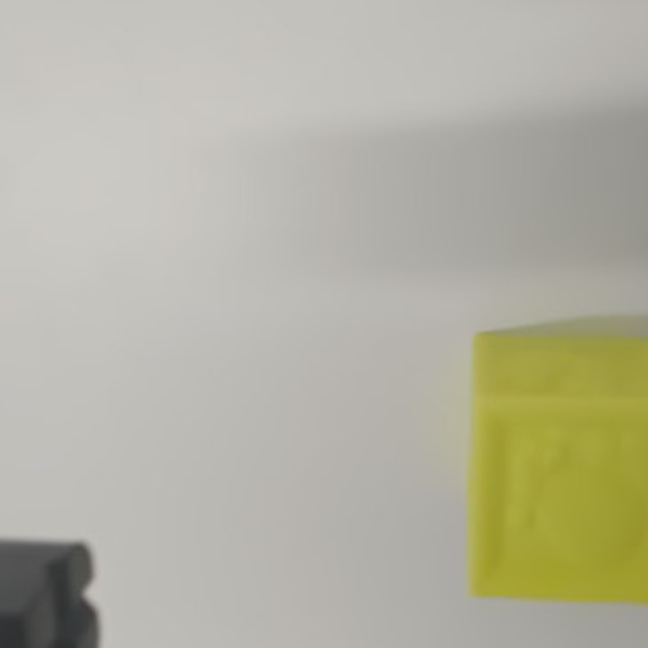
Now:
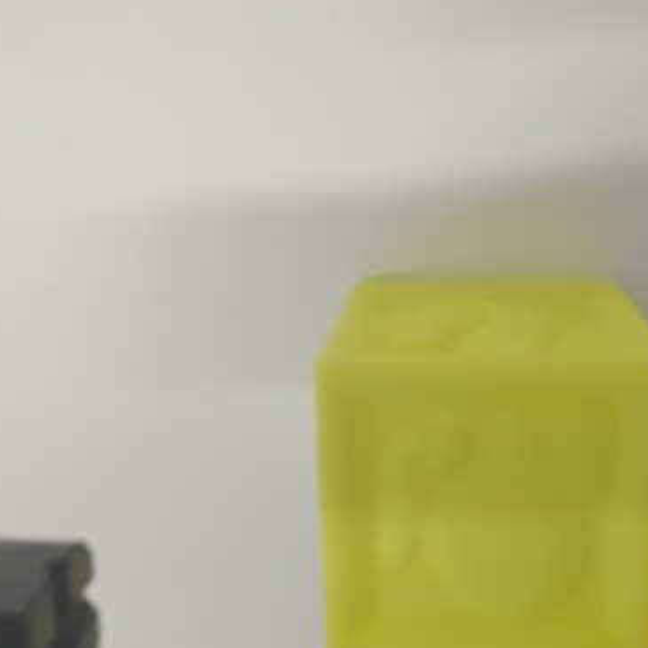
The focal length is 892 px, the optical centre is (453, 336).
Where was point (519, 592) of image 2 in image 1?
[597, 550]
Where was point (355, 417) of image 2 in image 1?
[498, 435]
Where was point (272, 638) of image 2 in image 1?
[400, 589]
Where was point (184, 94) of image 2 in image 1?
[365, 208]
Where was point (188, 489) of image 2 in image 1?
[347, 479]
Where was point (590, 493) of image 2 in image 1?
[646, 487]
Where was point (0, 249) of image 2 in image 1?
[230, 309]
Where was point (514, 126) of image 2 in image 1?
[591, 233]
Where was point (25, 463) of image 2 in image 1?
[233, 458]
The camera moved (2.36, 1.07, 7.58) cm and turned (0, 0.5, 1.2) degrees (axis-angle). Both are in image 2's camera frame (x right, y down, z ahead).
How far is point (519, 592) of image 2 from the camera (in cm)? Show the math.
Same point in image 1: (597, 550)
Lens distortion: small
With the camera's turn undone = (597, 550) rotated by (0, -0.5, -1.2) degrees = (593, 547)
Disparity in x = 593 - 519 = 74 px
Pixels from centre = 593 - 453 = 140 px
Depth = (focal length * move right - pixels from centre * move ahead) / disparity = (892 * 2.36 - 140 * 7.58) / 74 = (2105.12 - 1061.2) / 74 = 1043.92 / 74 = 14.1 cm
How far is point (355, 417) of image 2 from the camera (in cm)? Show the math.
Same point in image 1: (498, 435)
Lens distortion: small
With the camera's turn undone = (498, 435) rotated by (0, -0.5, -1.2) degrees = (492, 434)
Disparity in x = 492 - 355 = 137 px
Pixels from centre = 492 - 453 = 39 px
Depth = (focal length * move right - pixels from centre * move ahead) / disparity = (892 * 2.36 - 39 * 7.58) / 137 = (2105.12 - 295.62) / 137 = 1809.5 / 137 = 13.2 cm
